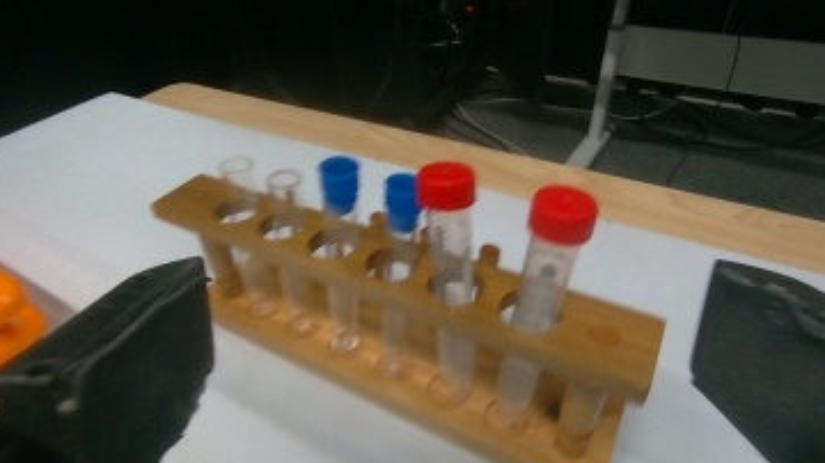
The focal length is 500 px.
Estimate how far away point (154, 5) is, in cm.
136.0
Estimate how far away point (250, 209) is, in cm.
24.5
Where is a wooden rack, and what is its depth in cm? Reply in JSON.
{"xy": [594, 356], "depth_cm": 16.7}
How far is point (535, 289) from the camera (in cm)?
17.1
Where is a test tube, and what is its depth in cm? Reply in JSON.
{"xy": [564, 207], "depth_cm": 15.4}
